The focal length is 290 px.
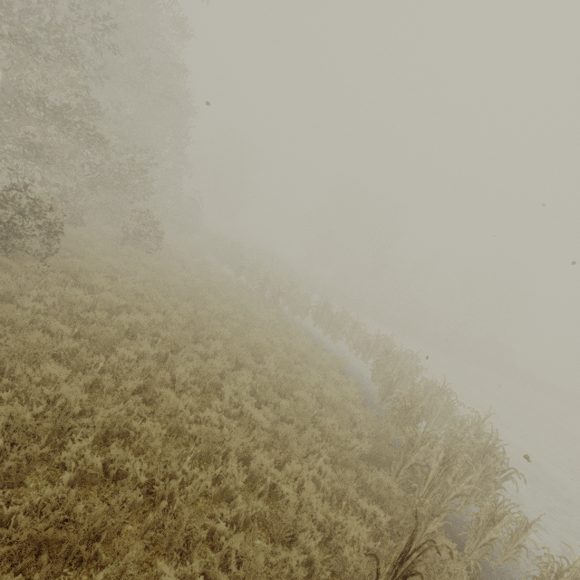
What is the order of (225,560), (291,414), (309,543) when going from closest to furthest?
1. (225,560)
2. (309,543)
3. (291,414)

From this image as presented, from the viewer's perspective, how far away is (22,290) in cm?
796

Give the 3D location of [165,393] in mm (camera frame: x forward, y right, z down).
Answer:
(6039, -2595, 2161)

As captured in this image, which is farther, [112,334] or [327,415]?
[327,415]

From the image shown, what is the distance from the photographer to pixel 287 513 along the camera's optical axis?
14.2 ft

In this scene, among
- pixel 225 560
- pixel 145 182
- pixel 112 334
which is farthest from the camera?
pixel 145 182

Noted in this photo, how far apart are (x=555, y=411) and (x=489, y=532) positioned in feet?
112

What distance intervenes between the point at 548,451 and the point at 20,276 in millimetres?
25107

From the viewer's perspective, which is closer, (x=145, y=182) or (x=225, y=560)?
(x=225, y=560)

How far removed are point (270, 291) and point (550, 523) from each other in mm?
15602

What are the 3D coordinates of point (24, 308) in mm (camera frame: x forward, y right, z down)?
(6398, -5869, 410)

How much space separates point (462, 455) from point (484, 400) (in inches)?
727

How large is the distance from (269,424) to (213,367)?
2134 millimetres

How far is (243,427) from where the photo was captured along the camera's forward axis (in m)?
6.55

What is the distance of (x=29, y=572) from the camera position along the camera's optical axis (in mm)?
3062

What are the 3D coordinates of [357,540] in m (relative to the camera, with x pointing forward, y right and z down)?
(4.57, 1.06, 3.95)

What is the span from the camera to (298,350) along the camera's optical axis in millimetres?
11883

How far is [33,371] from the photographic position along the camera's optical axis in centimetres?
494

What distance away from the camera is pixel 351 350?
16.4 m

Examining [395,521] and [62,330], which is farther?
[62,330]

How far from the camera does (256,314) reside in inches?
541

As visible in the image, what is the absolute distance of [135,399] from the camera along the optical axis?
5.74 metres
